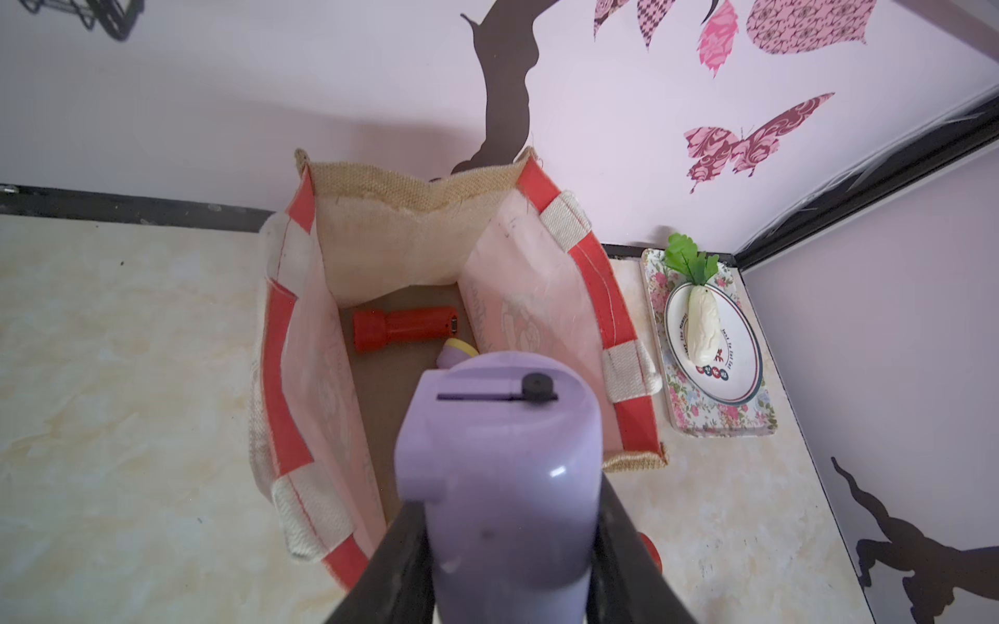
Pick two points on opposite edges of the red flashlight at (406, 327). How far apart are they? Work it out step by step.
Physical span ≈ 11.6 cm
Edges: (353, 332), (457, 323)
Apparent span = √((457 - 353)² + (332 - 323)²) = 104 px
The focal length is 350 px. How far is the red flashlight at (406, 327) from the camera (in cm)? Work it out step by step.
Depth = focal length · physical span / apparent span = 350 · 11.6 / 104 = 39.0 cm
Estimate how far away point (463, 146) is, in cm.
42.0
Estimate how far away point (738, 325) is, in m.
0.623
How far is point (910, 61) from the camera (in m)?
0.414
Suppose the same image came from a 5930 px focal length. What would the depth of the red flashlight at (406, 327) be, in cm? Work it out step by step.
Depth = focal length · physical span / apparent span = 5930 · 11.6 / 104 = 661.4 cm
